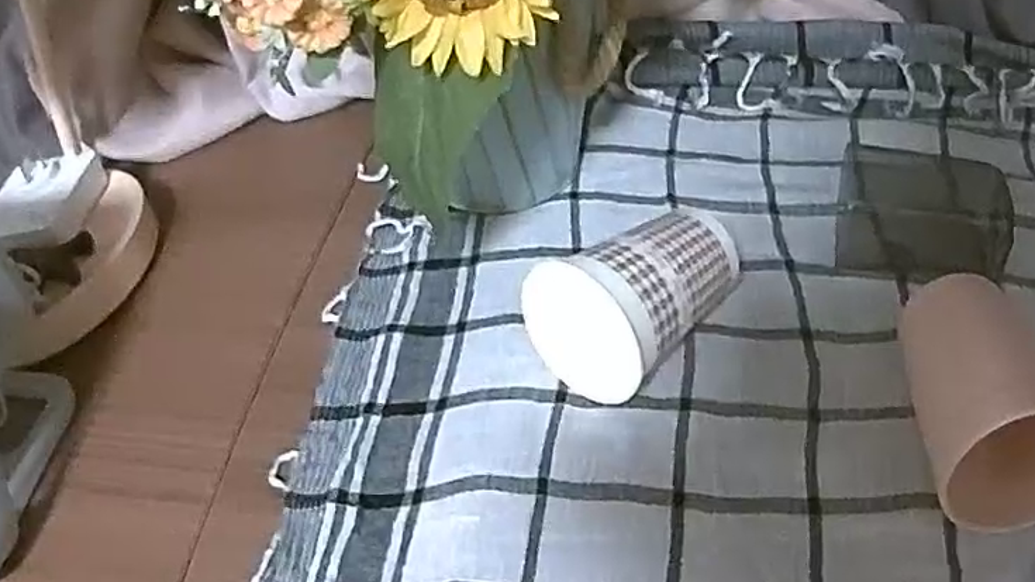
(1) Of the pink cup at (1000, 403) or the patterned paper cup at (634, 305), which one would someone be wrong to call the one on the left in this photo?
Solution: The pink cup
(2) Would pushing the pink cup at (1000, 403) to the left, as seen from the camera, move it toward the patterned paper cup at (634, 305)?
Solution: Yes
